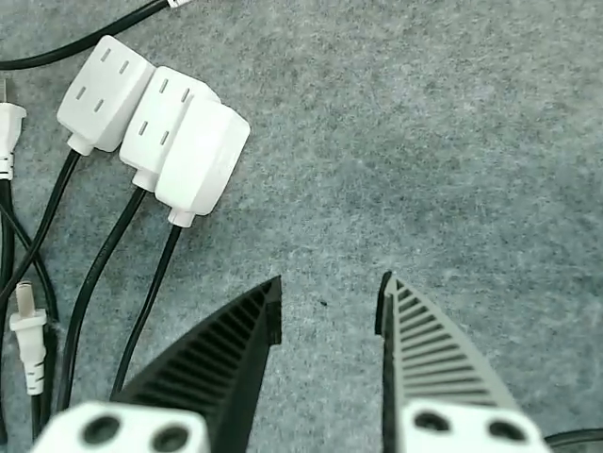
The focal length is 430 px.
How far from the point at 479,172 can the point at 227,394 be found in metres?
0.149

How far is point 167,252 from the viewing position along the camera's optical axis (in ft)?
0.635

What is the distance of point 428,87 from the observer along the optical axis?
0.644ft

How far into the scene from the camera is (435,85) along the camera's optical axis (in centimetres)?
19.6

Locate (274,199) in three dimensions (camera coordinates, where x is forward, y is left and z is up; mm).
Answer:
(198, 9, 10)

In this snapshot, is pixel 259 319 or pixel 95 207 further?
pixel 95 207

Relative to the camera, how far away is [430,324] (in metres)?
0.106

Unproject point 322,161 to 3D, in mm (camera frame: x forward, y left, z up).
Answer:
(198, -13, 28)

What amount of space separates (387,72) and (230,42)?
3.09 inches

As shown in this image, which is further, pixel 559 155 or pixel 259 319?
pixel 559 155

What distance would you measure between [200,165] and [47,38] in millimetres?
129

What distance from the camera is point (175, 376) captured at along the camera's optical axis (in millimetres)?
89

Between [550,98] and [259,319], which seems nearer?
[259,319]

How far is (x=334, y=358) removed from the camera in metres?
0.184

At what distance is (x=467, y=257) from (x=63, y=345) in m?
0.189

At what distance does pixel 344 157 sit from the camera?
0.645 ft

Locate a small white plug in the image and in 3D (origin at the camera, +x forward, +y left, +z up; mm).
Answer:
(28,343), at (192, 118, -54)

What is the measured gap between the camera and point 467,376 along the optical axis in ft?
0.286
